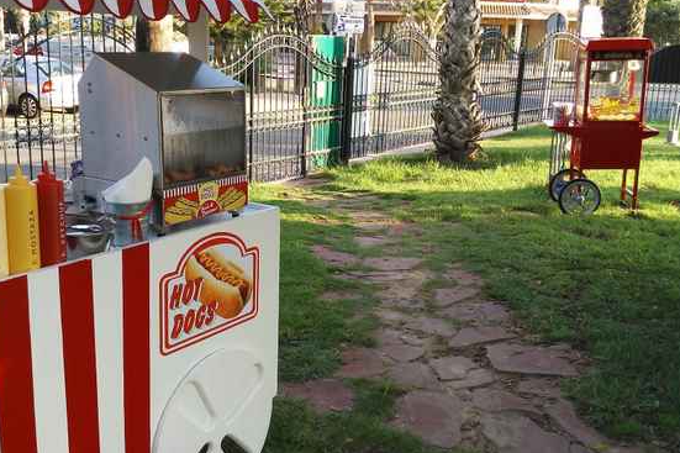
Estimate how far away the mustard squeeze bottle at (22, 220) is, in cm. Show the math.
Edges: (17, 166), (24, 273)
Actual span ≈ 31.9 cm
Span in the image = √((24 - 17)² + (273 - 166)²) = 107 px
Focal length ≈ 740 px
Distance = focal length · actual span / span in the image = 740 · 31.9 / 107 = 220.6 cm
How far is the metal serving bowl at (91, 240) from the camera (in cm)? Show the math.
Edges: (66, 237), (111, 237)
Actual span ≈ 14.6 cm
Span in the image = 111 - 66 = 45 px
Distance = focal length · actual span / span in the image = 740 · 14.6 / 45 = 240.1 cm
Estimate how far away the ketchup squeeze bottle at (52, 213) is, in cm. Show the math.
Edges: (45, 161), (52, 265)
Actual span ≈ 32.1 cm
Span in the image = √((52 - 45)² + (265 - 161)²) = 104 px
Distance = focal length · actual span / span in the image = 740 · 32.1 / 104 = 228.4 cm
